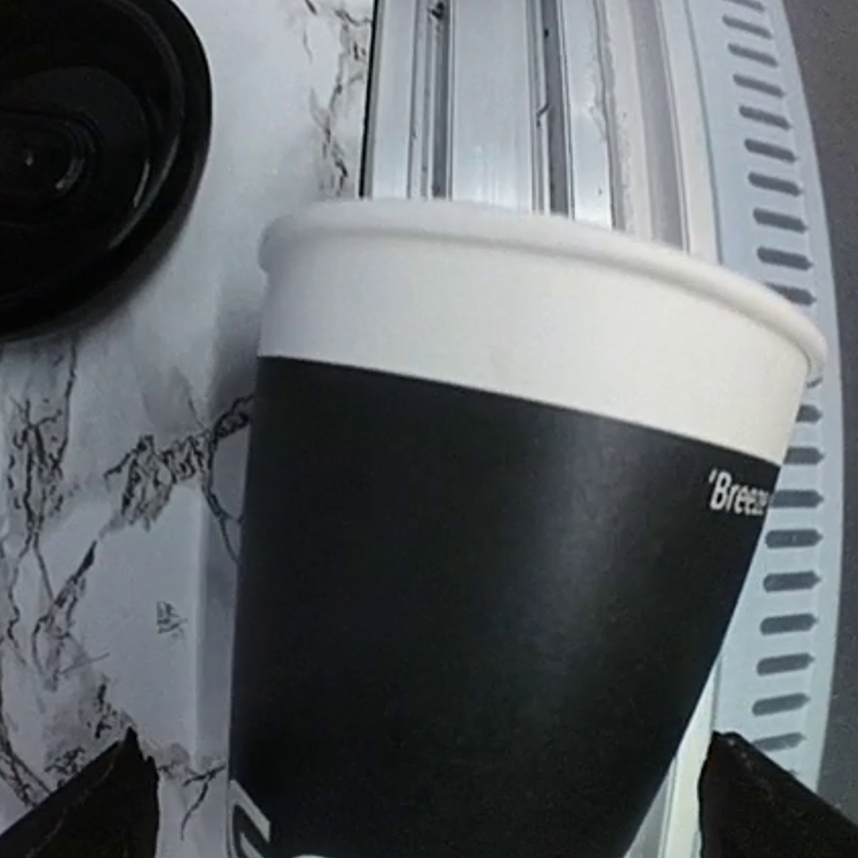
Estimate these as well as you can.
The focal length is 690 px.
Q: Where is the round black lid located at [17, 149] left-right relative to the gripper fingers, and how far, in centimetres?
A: 9.3 left
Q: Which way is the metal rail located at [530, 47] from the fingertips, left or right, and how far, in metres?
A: 0.027 right
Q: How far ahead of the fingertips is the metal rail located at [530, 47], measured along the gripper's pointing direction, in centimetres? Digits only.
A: 12.2
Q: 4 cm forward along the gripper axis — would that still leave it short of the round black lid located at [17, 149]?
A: yep
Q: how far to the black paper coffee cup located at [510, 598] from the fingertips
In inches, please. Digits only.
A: 1.8
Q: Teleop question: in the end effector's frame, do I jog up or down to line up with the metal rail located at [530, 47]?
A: up
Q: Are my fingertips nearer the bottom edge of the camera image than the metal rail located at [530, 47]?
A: yep
